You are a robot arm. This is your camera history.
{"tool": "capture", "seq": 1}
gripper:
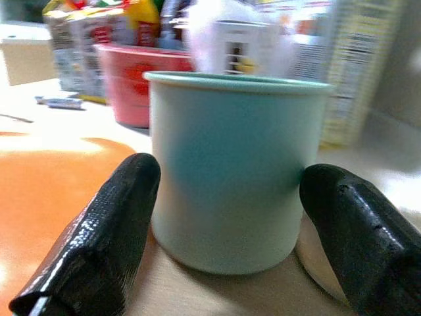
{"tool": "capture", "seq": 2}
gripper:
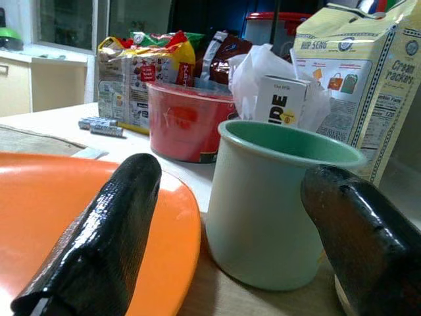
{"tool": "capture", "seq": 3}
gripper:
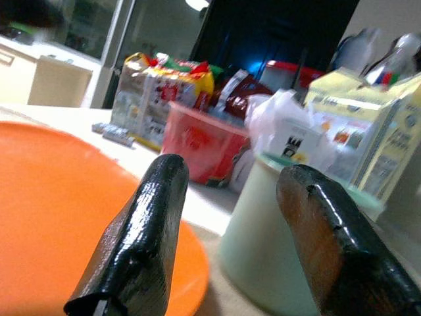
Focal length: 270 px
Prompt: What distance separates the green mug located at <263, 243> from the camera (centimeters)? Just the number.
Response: 15.4

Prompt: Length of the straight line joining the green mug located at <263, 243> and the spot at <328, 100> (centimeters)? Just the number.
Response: 28.1

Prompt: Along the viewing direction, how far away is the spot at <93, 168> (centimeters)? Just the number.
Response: 23.5

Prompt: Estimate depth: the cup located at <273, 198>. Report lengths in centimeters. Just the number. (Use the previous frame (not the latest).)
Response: 12.9

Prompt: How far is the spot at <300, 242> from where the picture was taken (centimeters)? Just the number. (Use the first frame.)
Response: 12.3

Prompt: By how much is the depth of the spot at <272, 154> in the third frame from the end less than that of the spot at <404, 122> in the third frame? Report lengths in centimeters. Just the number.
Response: 20.6

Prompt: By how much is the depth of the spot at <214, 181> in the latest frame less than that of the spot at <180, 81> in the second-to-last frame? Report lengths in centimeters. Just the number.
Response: 6.0

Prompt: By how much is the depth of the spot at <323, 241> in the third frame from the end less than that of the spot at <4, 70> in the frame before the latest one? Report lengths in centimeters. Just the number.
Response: 140.0

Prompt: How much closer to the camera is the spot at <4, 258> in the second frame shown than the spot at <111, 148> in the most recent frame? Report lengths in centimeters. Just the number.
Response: 21.8

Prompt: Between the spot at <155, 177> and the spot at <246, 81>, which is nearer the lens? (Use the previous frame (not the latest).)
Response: spot at <155, 177>

